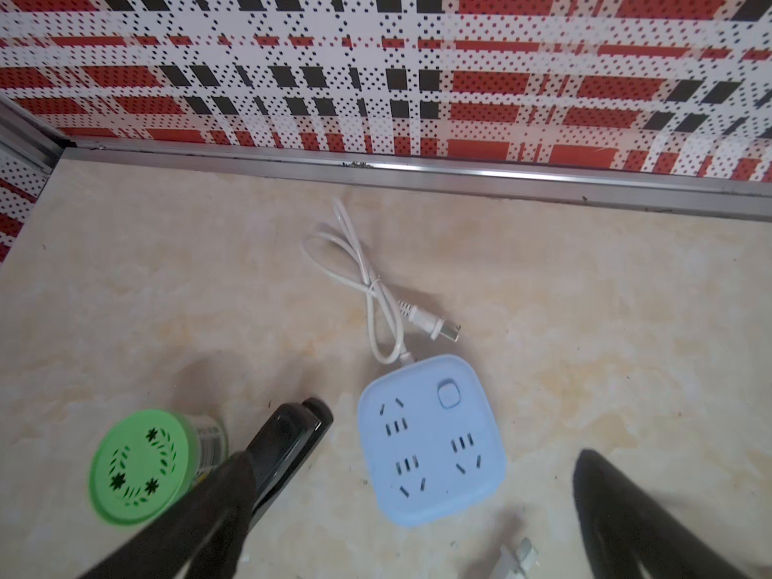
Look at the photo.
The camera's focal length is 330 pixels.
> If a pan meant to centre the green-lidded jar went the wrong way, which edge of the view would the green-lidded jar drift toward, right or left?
Left.
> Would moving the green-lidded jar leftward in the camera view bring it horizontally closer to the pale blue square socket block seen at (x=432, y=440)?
No.
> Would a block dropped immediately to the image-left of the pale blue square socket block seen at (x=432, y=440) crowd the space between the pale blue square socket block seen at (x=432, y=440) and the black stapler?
Yes.
